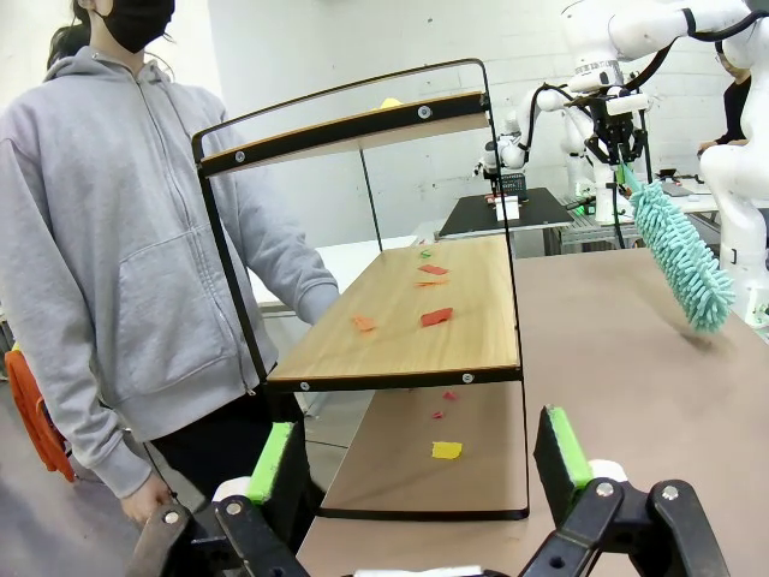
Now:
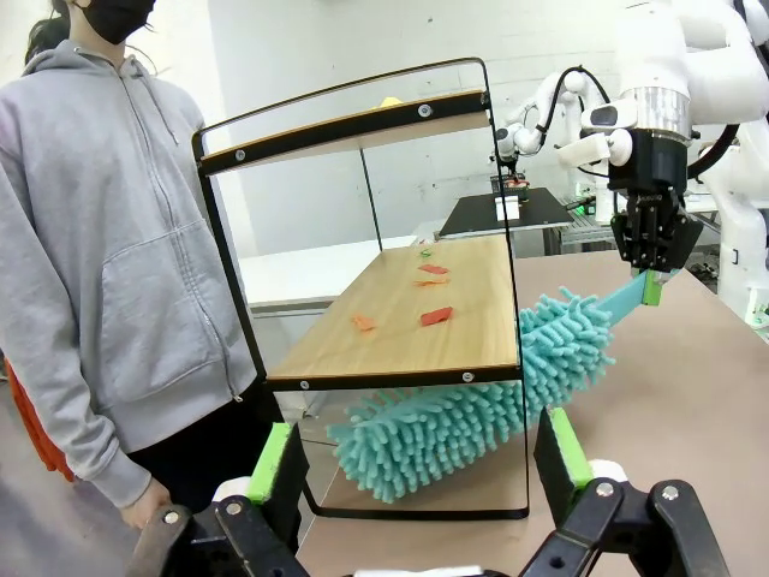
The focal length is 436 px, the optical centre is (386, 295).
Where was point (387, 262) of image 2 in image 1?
[387, 262]
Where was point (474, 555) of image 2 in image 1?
[474, 556]
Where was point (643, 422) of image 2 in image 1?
[643, 422]
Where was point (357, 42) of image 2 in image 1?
[357, 42]
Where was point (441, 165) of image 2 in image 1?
[441, 165]
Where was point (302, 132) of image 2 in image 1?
[302, 134]
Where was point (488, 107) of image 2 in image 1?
[487, 108]
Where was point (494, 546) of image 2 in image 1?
[494, 546]
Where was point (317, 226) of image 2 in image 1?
[317, 226]
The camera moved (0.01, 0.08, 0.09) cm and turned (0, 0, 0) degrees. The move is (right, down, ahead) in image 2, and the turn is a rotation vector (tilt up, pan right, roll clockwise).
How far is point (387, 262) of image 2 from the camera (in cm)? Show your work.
Same point in image 1: (387, 262)
Lens distortion: small
With the camera's turn undone = (387, 262) rotated by (0, 0, 0) degrees = (387, 262)
Disparity in x = 387 - 387 = 0 px, too small to triangulate
Estimated depth ≈ 60.3 cm
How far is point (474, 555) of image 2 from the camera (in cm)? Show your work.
Same point in image 1: (474, 556)
Lens distortion: too large to triangulate
Estimated depth ≈ 31.2 cm
